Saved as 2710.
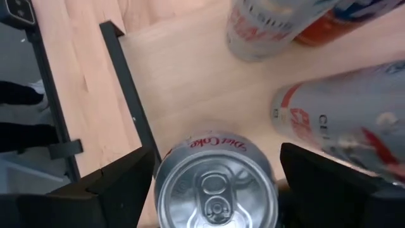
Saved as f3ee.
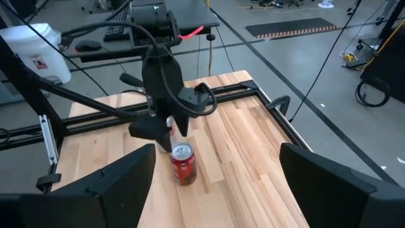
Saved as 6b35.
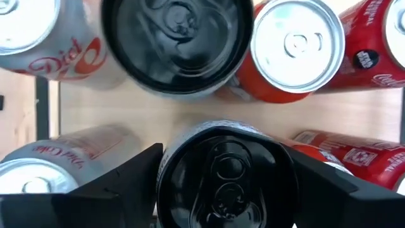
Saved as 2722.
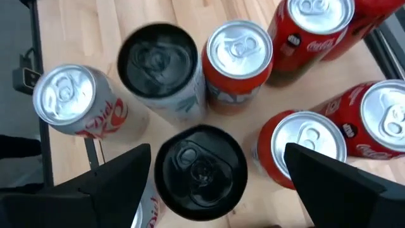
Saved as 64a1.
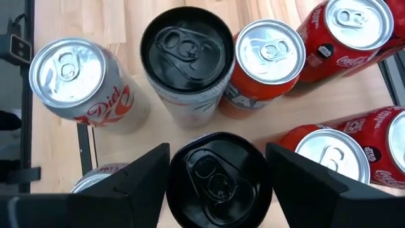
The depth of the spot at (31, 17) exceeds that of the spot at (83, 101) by 29 centimeters.
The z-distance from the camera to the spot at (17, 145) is 39 centimeters.
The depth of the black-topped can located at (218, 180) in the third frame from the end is 8 centimeters.
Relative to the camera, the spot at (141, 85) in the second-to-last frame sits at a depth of 14 centimeters.
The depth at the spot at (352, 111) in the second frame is 201 centimeters.
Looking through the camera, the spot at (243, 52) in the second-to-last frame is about 17 centimeters away.
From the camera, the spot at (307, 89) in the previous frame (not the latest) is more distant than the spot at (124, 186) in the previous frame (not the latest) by 21 centimeters.
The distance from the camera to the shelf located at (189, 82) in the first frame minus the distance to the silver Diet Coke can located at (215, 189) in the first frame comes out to 13 centimeters.
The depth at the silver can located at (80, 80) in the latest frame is 15 centimeters.
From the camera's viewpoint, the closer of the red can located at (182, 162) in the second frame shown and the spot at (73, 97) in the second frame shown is the red can located at (182, 162) in the second frame shown.
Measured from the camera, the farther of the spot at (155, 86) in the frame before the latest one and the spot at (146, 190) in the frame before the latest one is the spot at (146, 190) in the frame before the latest one.
